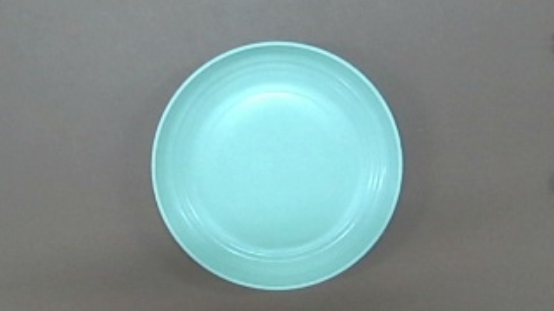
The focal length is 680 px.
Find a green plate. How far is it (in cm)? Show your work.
Location: (277, 163)
Opposite edges: (151, 166), (402, 166)
Size in pixels = 402 − 151 = 251 px
Physical size ≈ 19.8 cm
Distance = focal length × physical size / size in pixels = 680 × 19.8 / 251 = 53.6 cm
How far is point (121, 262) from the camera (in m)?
0.567
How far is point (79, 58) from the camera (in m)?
0.545
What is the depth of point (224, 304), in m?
0.573
